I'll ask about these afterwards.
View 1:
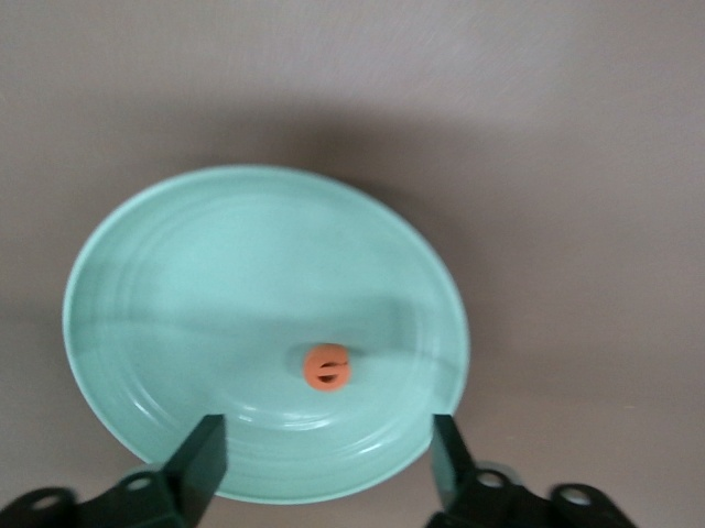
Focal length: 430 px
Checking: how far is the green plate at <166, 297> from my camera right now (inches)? 8.5
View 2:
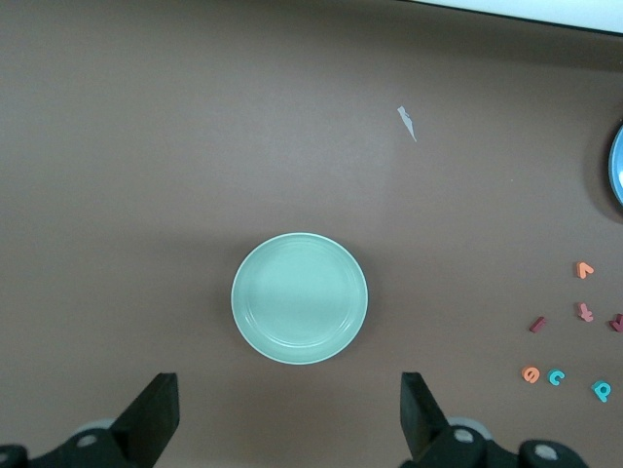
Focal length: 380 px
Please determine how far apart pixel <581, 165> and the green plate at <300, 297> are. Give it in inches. 18.5
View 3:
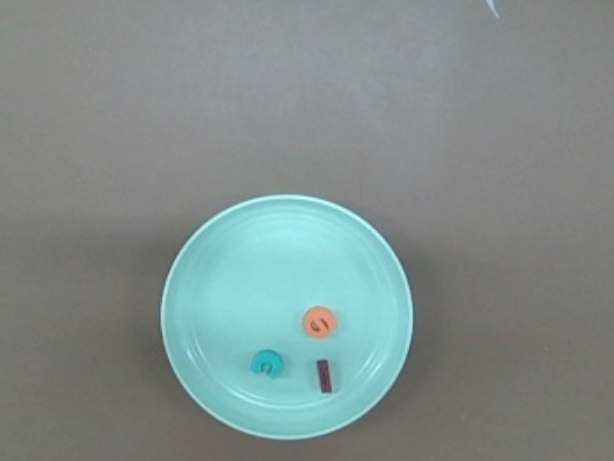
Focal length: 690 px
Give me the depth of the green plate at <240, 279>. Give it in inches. 21.6
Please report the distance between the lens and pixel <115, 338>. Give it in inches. 21.9
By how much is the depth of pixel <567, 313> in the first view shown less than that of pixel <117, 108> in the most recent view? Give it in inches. 12.1
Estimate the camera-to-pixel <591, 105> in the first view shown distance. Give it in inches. 7.2
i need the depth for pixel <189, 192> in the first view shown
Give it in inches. 7.3
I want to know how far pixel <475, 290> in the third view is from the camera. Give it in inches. 22.1
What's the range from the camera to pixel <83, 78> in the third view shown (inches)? 20.7
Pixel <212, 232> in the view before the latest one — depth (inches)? 21.7
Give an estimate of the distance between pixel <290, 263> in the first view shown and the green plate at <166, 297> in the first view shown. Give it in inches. 2.6
